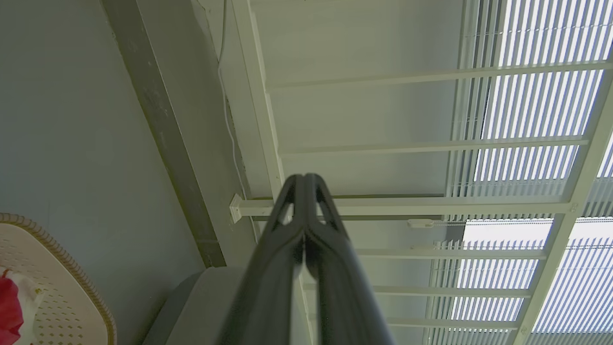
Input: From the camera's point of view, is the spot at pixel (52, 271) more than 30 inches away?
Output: No
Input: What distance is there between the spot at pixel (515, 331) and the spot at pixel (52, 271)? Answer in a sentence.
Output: Measured point to point, the spot at pixel (515, 331) and the spot at pixel (52, 271) are 55 inches apart.
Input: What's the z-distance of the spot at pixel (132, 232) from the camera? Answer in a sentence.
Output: From the viewpoint of this photo, the spot at pixel (132, 232) is 26 inches away.
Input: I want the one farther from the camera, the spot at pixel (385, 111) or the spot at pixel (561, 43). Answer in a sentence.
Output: Between the spot at pixel (385, 111) and the spot at pixel (561, 43), the object deeper in the scene is the spot at pixel (385, 111).
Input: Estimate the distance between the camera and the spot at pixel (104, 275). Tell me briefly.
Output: The depth of the spot at pixel (104, 275) is 23 inches.
